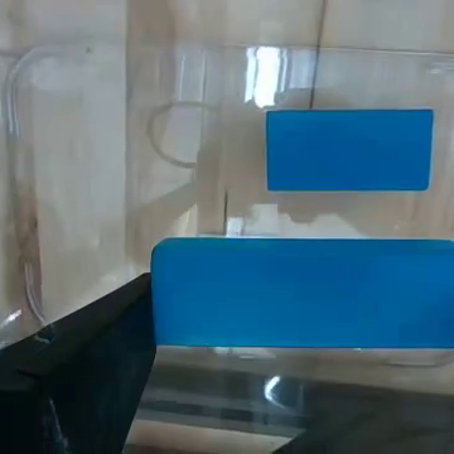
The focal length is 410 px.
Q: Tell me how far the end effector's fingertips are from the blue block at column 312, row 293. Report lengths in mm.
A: 14 mm
